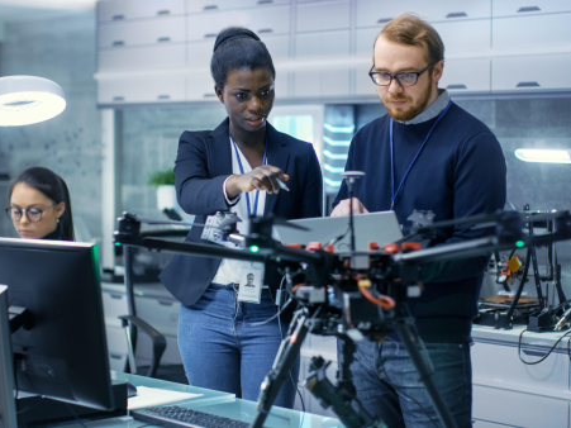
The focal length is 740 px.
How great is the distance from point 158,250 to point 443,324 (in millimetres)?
642

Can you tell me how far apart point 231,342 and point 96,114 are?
4302 millimetres

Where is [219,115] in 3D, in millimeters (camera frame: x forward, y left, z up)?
(5066, 452, 674)

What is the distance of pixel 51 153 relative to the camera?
6.09 meters

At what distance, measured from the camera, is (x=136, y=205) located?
545 centimetres

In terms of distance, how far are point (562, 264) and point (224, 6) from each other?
2445mm

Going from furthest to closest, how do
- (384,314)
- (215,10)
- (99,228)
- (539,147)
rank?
(99,228) > (215,10) > (539,147) > (384,314)

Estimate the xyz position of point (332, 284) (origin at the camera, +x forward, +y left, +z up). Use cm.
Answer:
(105, -7, -10)

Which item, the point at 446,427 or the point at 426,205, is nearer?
the point at 446,427

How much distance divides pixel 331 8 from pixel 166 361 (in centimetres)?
238

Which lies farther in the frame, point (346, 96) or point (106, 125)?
point (106, 125)

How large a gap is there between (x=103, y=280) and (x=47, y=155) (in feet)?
5.56

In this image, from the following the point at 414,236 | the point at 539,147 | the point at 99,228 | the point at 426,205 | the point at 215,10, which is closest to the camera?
the point at 414,236

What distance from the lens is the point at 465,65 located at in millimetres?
3558

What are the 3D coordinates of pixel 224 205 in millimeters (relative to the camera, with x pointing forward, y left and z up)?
(1602, 132, 18)

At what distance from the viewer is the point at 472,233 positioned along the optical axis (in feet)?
4.63

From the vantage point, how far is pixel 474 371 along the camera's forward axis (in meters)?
3.21

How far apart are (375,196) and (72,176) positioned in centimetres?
474

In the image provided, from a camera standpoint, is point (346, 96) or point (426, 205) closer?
point (426, 205)

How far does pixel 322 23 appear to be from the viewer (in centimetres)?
408

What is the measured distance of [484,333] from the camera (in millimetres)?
3158

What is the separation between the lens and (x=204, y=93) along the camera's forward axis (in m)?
4.56

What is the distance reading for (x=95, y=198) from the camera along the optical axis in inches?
230
